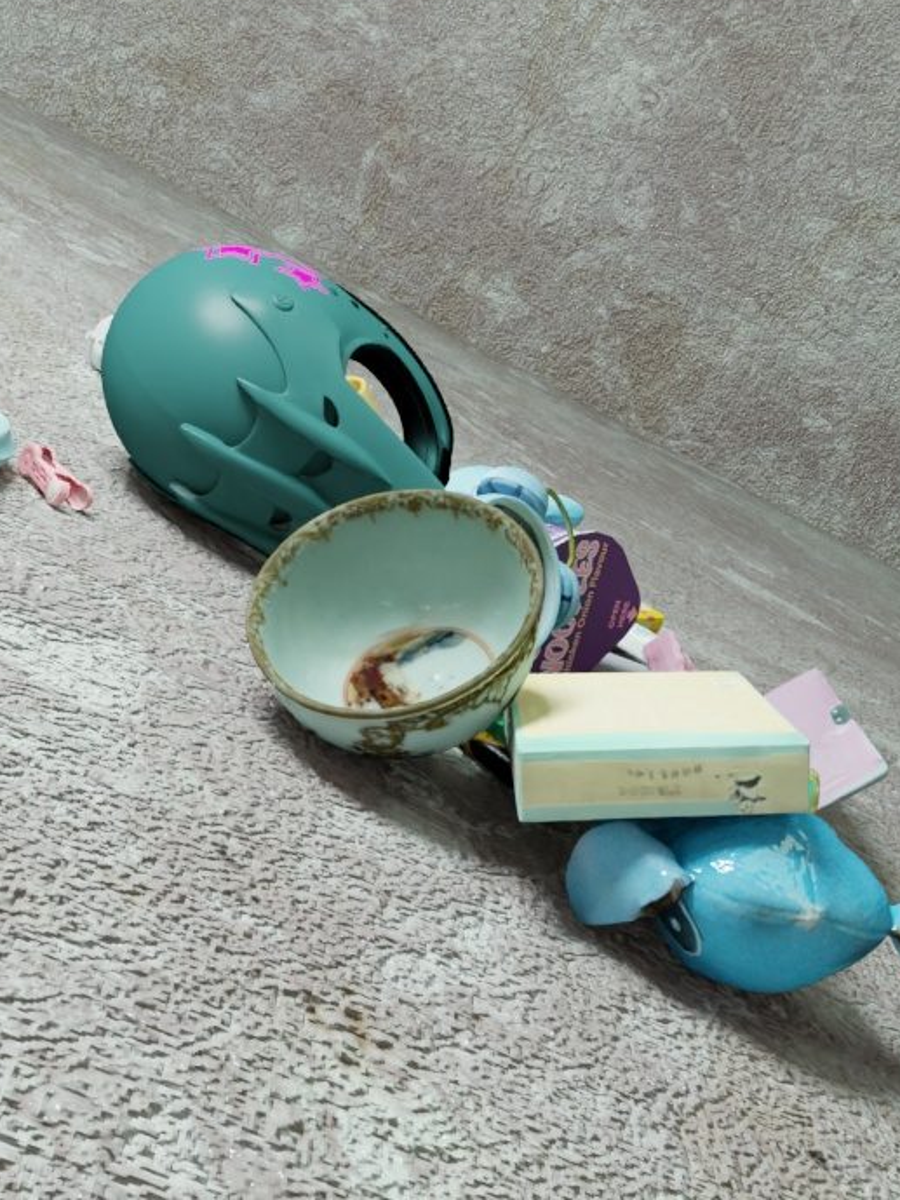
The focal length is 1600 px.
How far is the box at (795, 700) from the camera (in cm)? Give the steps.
Edges: (662, 631), (858, 791)
Real size ≈ 18.0 cm
Size in the image = sqrt((858 - 662)^2 + (791 - 631)^2) = 253 px
Depth = focal length * real size / size in the image = 1600 * 18.0 / 253 = 113.8 cm
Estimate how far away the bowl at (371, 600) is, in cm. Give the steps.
Edges: (248, 600), (550, 600)
Real size ≈ 16.3 cm
Size in the image = 550 - 248 = 302 px
Depth = focal length * real size / size in the image = 1600 * 16.3 / 302 = 86.4 cm
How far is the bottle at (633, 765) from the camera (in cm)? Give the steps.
Edges: (470, 756), (817, 788)
Real size ≈ 21.5 cm
Size in the image = sqrt((817 - 470)^2 + (788 - 756)^2) = 348 px
Depth = focal length * real size / size in the image = 1600 * 21.5 / 348 = 98.9 cm
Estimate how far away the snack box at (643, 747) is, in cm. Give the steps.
Edges: (512, 753), (809, 743)
Real size ≈ 16.0 cm
Size in the image = sqrt((809 - 512)^2 + (753 - 743)^2) = 297 px
Depth = focal length * real size / size in the image = 1600 * 16.0 / 297 = 86.2 cm
